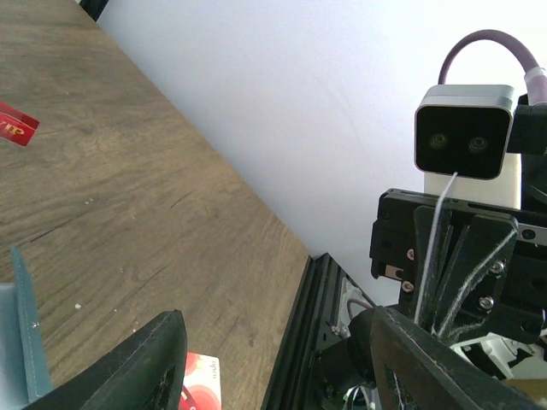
Question: Find the distance between point (234,336) and the camera. Measure in centimetres. Reply in plain English.
Answer: About 42.6 cm.

Question: Say the depth of point (496,166). Measure in centimetres. Reply in plain English.
Answer: That's 16.7 cm.

Question: Given point (211,281) and point (345,330), return the one closer to the camera. Reply in plain English.
Answer: Point (211,281), I think.

Question: Let me check the distance from point (211,281) to point (425,207). Measure in centimetres. Reply in plain English.
Answer: It comes to 33.6 cm.

